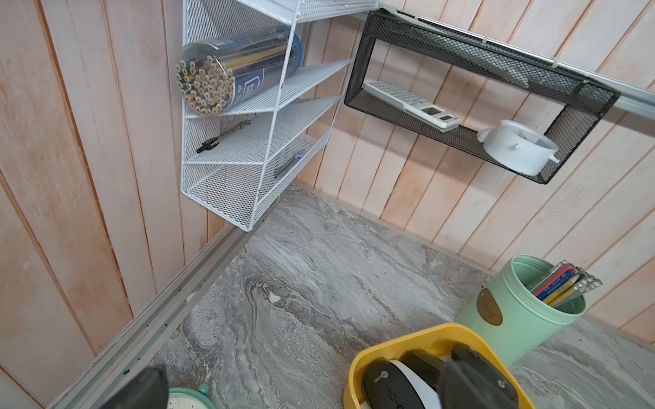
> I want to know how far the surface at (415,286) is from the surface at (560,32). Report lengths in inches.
18.5 inches
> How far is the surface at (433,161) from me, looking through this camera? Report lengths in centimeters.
63.9 centimeters
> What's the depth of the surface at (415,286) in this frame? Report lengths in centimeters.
61.3 centimeters
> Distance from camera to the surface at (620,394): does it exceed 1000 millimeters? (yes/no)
no
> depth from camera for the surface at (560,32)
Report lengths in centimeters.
49.4 centimeters
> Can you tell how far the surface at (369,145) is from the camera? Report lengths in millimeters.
675 millimeters
